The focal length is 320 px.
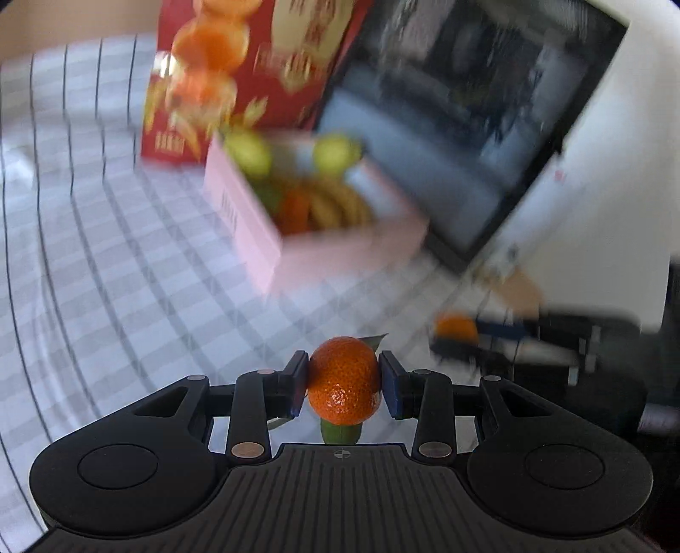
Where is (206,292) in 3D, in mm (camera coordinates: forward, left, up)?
(259, 116, -9)

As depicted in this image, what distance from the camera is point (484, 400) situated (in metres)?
0.080

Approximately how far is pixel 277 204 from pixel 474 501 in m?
0.300

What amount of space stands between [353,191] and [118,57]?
367 millimetres

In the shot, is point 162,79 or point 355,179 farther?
point 355,179

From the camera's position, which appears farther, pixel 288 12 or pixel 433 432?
pixel 288 12

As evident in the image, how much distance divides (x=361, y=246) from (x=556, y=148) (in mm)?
248

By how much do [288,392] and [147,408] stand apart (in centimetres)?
4.5

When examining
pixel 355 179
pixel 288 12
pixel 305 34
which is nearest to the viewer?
pixel 288 12

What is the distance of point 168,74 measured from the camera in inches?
10.51

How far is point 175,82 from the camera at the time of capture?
10.86 inches

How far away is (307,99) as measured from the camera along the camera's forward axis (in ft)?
1.257

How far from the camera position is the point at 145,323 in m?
0.216

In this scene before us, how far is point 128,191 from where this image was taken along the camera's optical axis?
29.5 centimetres

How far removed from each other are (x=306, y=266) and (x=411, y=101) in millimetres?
321

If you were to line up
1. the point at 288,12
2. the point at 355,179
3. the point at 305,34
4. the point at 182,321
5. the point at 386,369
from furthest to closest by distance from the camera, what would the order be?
the point at 355,179 → the point at 305,34 → the point at 288,12 → the point at 182,321 → the point at 386,369

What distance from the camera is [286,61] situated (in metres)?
0.318

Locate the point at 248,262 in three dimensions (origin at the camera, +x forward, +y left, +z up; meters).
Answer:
(0.286, 0.085, 0.017)

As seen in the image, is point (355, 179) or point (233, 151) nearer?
point (233, 151)

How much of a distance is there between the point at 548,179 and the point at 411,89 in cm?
28.4

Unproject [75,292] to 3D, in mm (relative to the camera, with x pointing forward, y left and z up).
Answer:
(199, 224, -9)

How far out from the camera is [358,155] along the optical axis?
400mm

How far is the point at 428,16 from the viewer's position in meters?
0.300
